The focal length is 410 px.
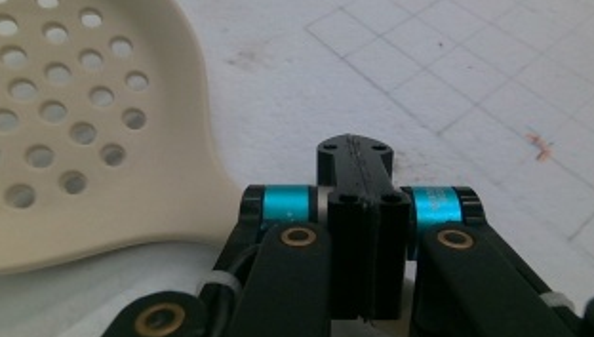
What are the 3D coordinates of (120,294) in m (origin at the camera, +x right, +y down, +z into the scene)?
(-0.046, 0.033, 0.112)

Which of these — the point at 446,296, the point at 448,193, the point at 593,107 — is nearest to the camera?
the point at 446,296

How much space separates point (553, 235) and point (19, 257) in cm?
13.5

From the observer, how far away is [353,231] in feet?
0.252

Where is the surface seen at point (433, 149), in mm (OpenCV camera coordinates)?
(43, -6, 130)

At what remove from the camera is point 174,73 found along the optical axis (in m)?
0.128

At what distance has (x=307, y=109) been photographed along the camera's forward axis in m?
0.142

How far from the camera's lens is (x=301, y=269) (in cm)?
6.3

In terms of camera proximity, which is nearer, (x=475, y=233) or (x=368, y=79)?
(x=475, y=233)

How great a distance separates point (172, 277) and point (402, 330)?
5.3cm

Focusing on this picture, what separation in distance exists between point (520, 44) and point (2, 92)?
0.171 m

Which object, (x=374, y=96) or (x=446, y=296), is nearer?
(x=446, y=296)

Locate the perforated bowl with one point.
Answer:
(21, 103)

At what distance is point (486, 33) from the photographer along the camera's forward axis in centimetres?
15.9

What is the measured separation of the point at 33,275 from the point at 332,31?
0.422 feet

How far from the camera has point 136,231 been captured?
0.101m

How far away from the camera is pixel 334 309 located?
80 mm

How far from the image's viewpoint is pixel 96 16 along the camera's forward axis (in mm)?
127
